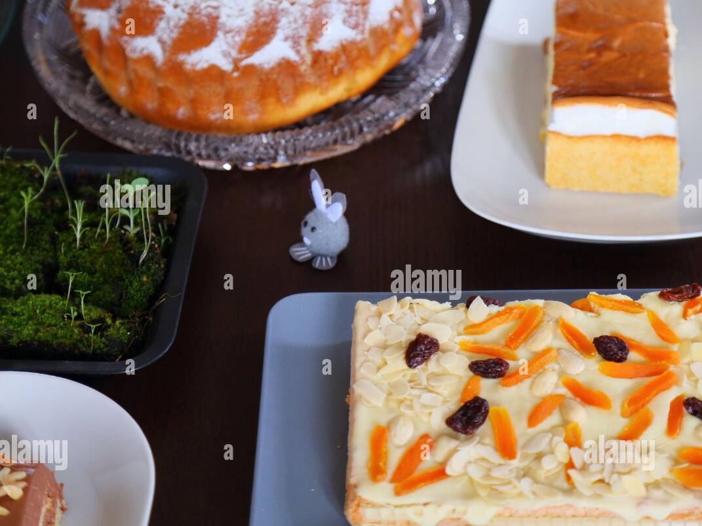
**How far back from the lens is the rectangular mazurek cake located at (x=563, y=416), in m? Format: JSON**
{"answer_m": 0.654}

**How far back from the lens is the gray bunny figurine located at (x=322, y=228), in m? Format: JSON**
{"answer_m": 0.769}

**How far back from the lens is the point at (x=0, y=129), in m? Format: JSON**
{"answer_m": 0.878}

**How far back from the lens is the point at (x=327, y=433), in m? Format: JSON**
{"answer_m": 0.688}

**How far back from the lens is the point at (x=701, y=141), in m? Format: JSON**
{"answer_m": 0.845}

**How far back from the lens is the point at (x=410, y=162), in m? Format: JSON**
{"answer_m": 0.852}

